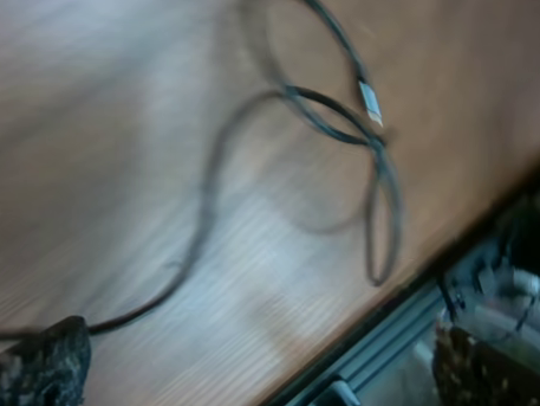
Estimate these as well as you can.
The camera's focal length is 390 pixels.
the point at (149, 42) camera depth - 8.8 inches
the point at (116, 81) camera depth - 8.7 inches
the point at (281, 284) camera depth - 12.4 inches
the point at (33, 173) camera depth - 8.6 inches
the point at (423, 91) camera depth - 12.4 inches
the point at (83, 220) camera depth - 9.4 inches
